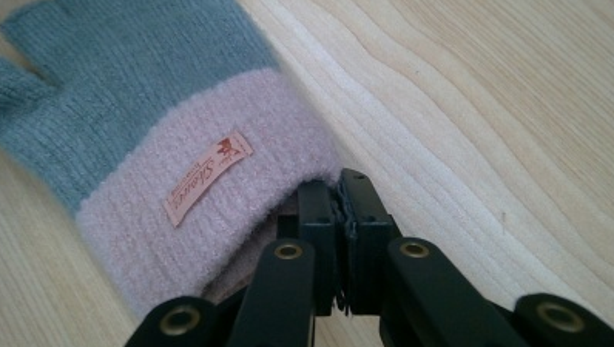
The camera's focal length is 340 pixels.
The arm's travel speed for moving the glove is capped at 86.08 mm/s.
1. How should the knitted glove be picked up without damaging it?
Pinch a fold of the cuff gently and lift slowly so the knit doesn't snag or stretch.
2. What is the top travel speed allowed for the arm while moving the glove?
86.08 mm/s
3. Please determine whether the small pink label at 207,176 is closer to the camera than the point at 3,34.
Yes
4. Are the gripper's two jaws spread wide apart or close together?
The gripper's jaws are close together.
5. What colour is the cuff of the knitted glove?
Pale pinkish purple
